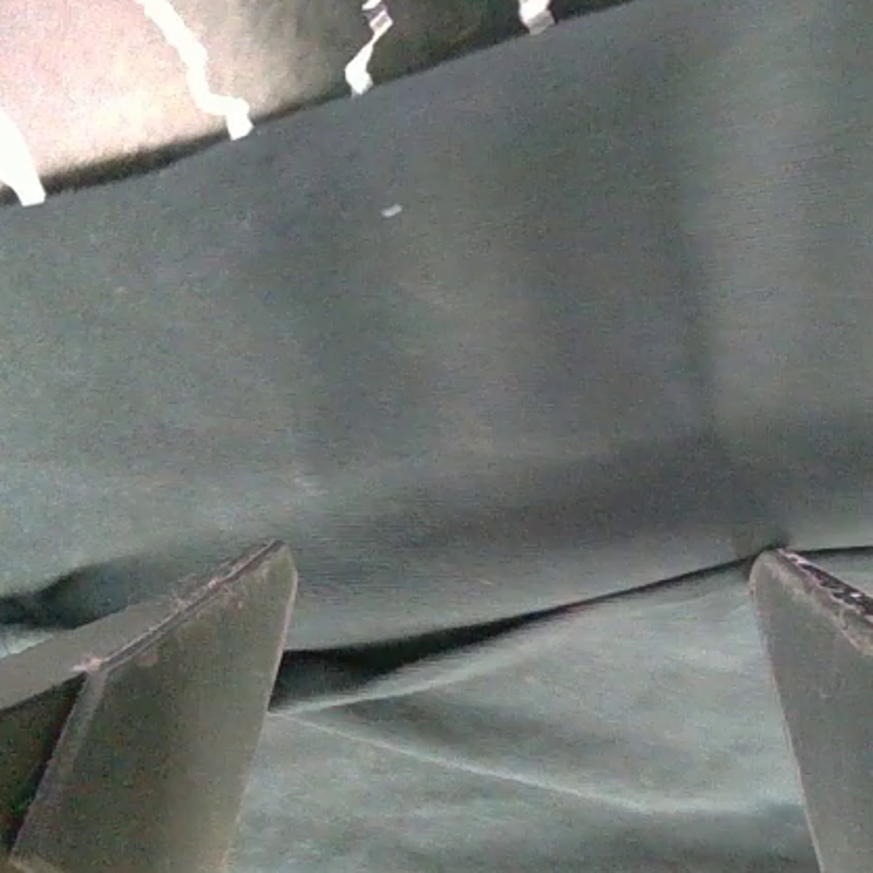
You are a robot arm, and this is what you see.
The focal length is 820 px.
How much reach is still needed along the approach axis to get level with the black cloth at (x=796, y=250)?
Close to 2.3 centimetres.
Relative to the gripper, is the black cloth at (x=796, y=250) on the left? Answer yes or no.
No.
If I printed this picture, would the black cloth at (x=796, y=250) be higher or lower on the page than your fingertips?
The black cloth at (x=796, y=250) is higher in the picture.
